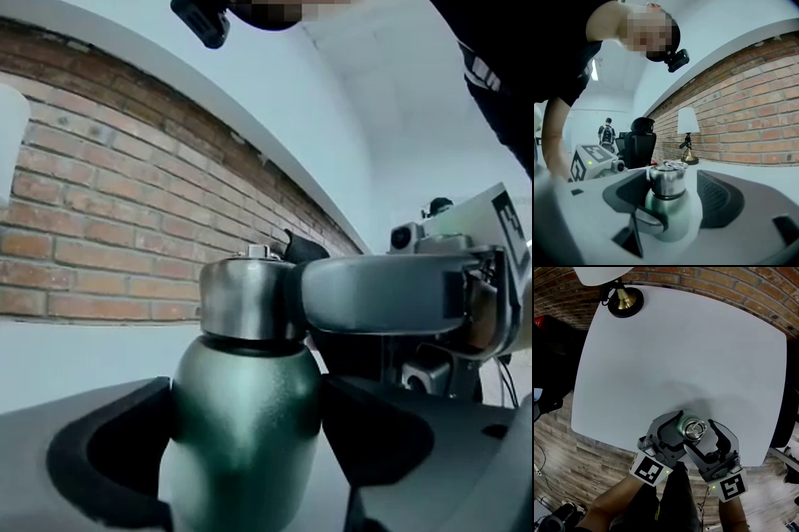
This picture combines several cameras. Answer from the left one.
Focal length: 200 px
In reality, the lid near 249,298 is 1.4 inches wide.
